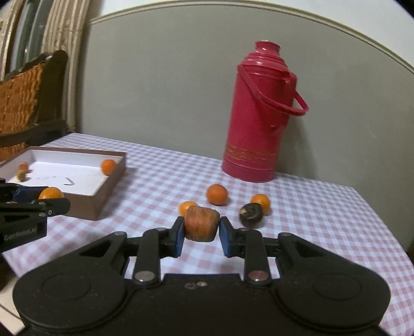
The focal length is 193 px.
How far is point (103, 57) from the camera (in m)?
0.625
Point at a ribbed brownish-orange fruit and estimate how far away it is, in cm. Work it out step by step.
Position in the image: (201, 227)
Endpoints: (197, 241), (204, 207)
Span in the image = √((204 - 197)² + (241 - 207)²) = 35 px
True span ≈ 2.6 cm
Depth = focal length · true span / span in the image = 193 · 2.6 / 35 = 14.3 cm
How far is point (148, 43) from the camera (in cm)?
56.7
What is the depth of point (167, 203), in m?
0.350
